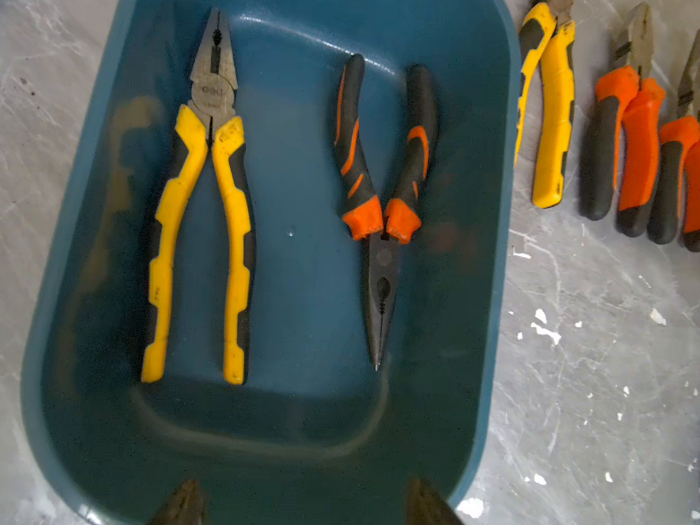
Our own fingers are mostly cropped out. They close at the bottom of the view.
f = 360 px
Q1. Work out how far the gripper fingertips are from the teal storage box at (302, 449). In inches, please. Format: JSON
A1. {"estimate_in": 3.5}

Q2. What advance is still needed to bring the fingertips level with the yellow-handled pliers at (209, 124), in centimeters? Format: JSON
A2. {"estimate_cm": 13.0}

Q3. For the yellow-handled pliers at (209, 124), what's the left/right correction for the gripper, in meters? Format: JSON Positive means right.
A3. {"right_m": -0.045}

